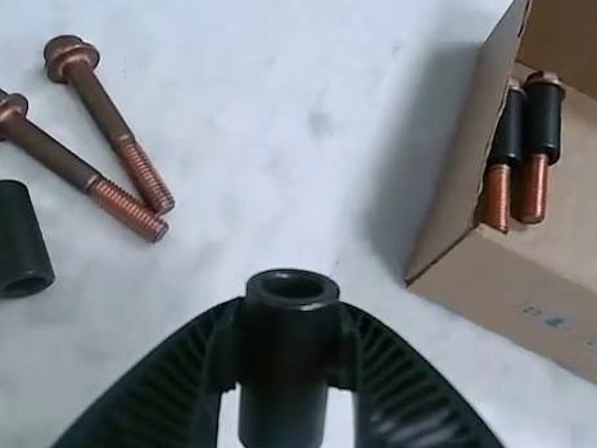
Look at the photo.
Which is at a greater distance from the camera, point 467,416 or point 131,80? point 131,80
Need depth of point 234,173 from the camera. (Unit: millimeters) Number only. 210
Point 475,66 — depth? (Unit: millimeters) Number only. 255
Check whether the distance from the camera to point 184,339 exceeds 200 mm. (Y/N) N
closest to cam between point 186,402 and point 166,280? point 186,402
